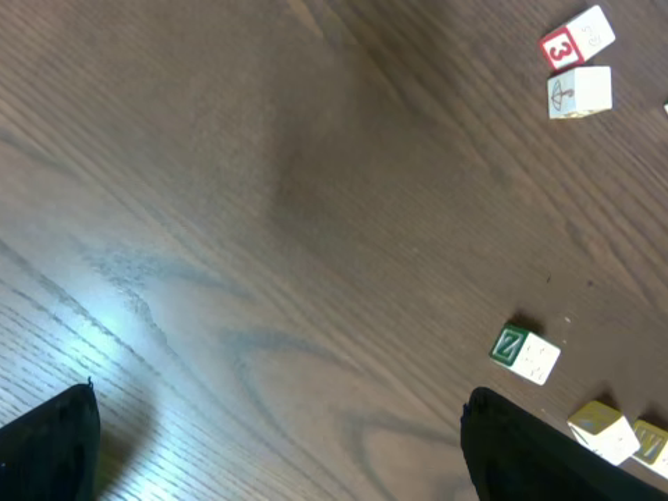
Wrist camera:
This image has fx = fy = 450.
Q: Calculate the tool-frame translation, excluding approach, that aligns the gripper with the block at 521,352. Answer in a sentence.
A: You'd move 6.8 in right and 5.4 in down.
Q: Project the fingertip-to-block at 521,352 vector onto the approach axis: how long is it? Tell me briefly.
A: The block at 521,352: 7.5 in.
